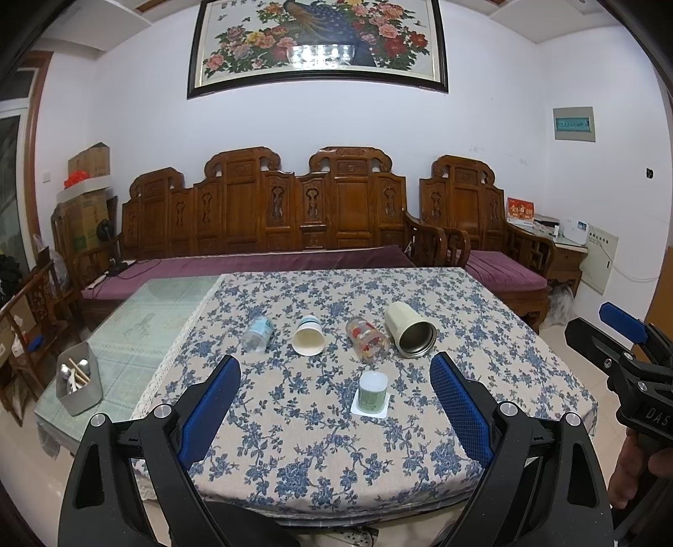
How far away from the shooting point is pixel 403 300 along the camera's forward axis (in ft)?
2.522

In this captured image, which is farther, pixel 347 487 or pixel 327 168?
pixel 327 168

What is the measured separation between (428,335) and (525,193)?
1.851 meters

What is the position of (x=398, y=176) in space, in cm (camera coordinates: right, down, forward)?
(40.0, -70.3, 152.4)

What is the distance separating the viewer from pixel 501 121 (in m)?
1.365

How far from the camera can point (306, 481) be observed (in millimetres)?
287

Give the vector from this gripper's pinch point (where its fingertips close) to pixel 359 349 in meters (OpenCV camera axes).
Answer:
(0.052, 0.107, 0.432)

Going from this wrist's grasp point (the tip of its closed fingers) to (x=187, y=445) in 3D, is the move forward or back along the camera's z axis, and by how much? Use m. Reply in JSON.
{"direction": "back", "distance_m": 0.071}

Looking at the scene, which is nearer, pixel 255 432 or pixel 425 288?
pixel 255 432

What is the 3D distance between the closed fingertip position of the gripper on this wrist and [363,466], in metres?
0.295

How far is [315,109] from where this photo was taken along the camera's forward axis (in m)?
1.369

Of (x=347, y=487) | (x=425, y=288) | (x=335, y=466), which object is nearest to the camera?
(x=347, y=487)

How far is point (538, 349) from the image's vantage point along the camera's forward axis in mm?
508

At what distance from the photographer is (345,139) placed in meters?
1.460

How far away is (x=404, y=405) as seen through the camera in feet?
1.366

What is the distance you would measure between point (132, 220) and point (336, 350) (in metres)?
1.908

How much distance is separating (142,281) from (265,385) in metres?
1.198

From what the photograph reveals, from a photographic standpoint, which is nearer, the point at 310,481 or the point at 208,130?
the point at 310,481

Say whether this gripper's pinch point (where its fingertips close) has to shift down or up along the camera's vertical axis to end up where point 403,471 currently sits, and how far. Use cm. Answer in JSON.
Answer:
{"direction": "down", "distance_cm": 23.6}

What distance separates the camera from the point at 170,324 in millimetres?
639

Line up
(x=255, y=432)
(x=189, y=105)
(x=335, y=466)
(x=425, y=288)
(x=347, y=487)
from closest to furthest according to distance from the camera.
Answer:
(x=347, y=487) < (x=335, y=466) < (x=255, y=432) < (x=425, y=288) < (x=189, y=105)

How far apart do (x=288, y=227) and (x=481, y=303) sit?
1198 mm

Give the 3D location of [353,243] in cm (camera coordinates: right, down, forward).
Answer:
(11.1, -26.3, 159.6)

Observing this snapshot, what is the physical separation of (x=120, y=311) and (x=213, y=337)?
48.0 cm

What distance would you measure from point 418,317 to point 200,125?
1.796 meters

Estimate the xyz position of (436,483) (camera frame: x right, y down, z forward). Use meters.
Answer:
(0.146, 0.285, 0.272)

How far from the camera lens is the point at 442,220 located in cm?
160.1
